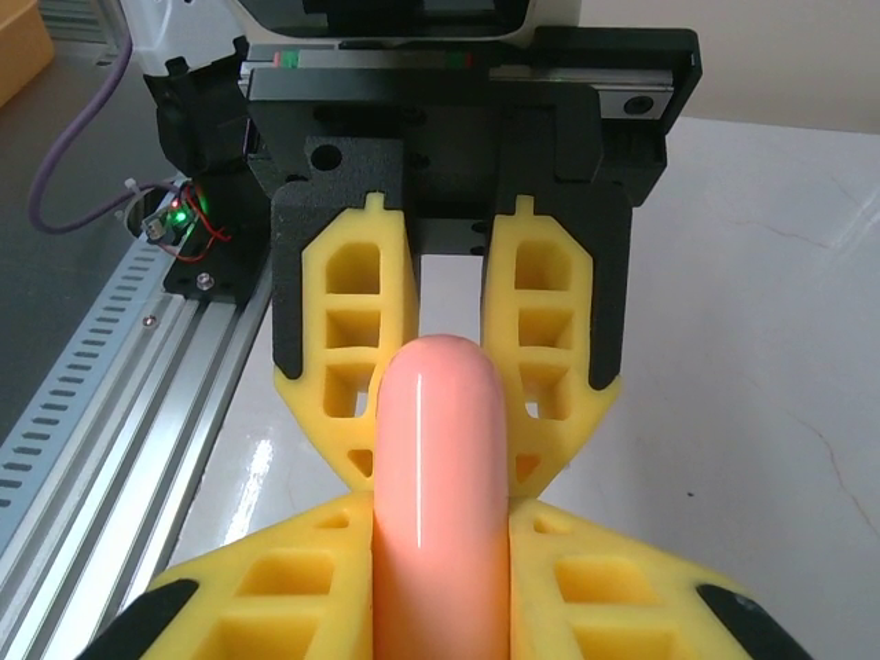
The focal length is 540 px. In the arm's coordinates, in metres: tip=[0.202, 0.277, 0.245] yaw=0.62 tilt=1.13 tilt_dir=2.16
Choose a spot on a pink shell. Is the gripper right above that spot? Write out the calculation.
Pink shell: pixel (443, 454)
Where the gripper would land: (445, 523)
Offset right in the image ≈ -0.002 m
Offset up in the image ≈ 0.003 m
Image right, in the arm's axes = (cos(yaw), sin(yaw)) = (cos(0.62), sin(0.62)) = (0.814, 0.581)
Image up, in the arm's axes = (-sin(yaw), cos(yaw)) = (-0.581, 0.814)
Move = offset right × image right + offset up × image up = -0.002 × (0.814, 0.581) + 0.003 × (-0.581, 0.814) = (-0.003, 0.001) m
Target = tip + move = (0.202, 0.277) + (-0.003, 0.001) = (0.199, 0.278) m
Length of the move = √((-0.003)² + 0.001²) = 0.003 m
Lined up (within 0.02 m)? 0.003 < 0.02, so yes
